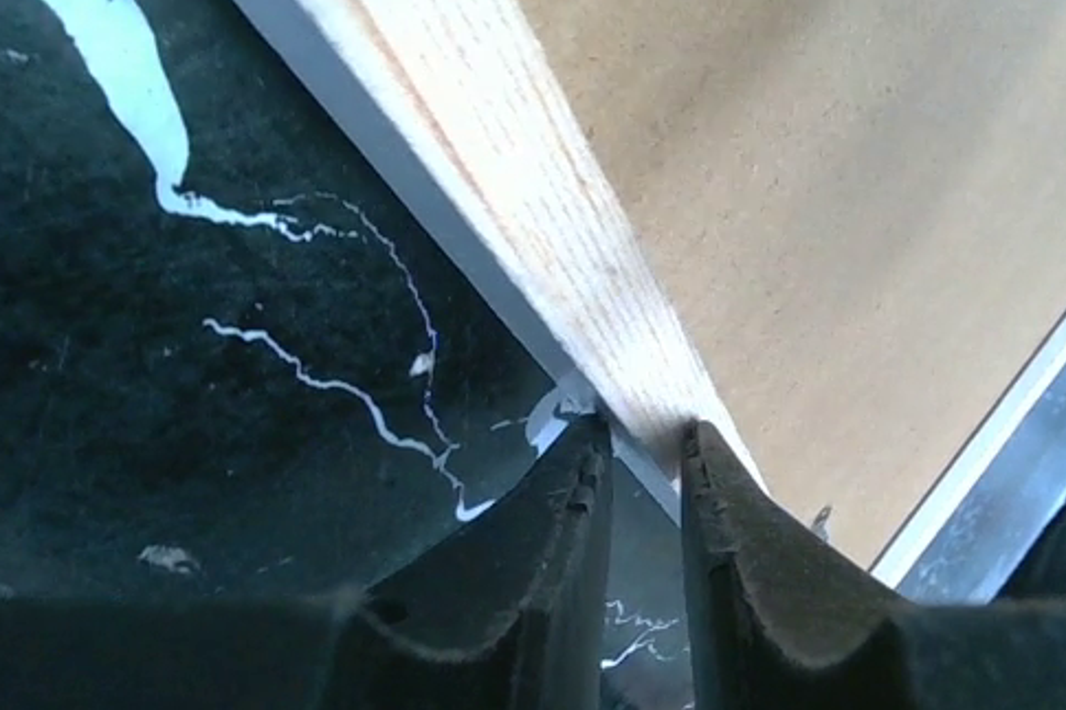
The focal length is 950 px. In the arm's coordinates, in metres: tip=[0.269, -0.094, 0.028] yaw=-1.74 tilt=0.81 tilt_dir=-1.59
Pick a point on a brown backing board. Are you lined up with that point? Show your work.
Brown backing board: pixel (902, 5)
Going straight down, the gripper lands at: (640, 436)
Error right in the image: about 0.071 m
Error up in the image: about 0.045 m
Image right, in the arm's axes = (cos(yaw), sin(yaw)) = (cos(-1.74), sin(-1.74)) = (-0.168, -0.986)
Image up, in the arm's axes = (-sin(yaw), cos(yaw)) = (0.986, -0.168)
Move = error right * image right + error up * image up = 0.071 * (-0.168, -0.986) + 0.045 * (0.986, -0.168) = (0.032, -0.078) m
New position = tip + move = (0.269, -0.094) + (0.032, -0.078) = (0.301, -0.172) m
Length of the move = sqrt(0.032^2 + (-0.078)^2) = 0.084 m
Lined up (within 0.02 m)? 0.084 >= 0.02, so no
